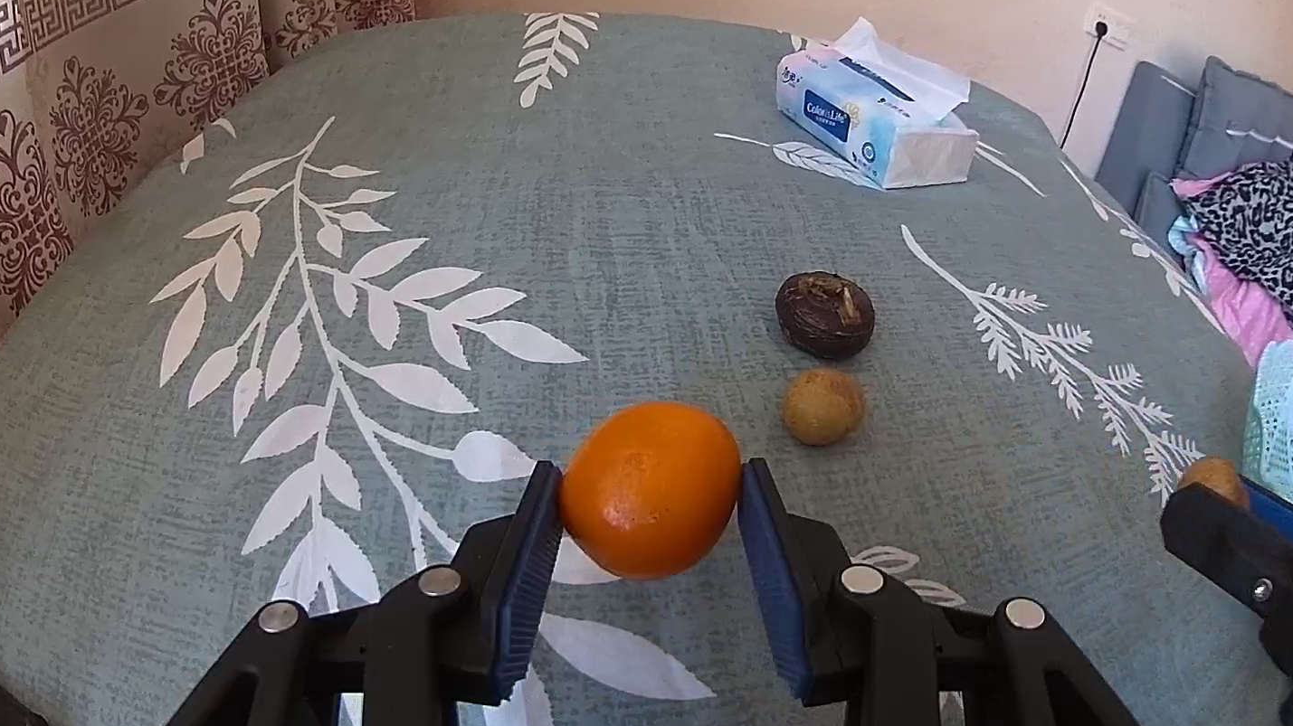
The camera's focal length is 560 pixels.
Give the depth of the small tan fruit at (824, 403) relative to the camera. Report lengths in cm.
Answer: Estimated at 17.0 cm.
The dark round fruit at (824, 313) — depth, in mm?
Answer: Roughly 201 mm.
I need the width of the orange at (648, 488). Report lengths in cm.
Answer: About 4.0 cm across.
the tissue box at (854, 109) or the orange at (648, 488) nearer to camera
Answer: Should be the orange.
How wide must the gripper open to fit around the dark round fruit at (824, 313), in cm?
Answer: Something like 3.9 cm.
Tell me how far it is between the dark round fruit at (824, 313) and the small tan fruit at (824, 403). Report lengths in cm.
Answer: About 4.4 cm.
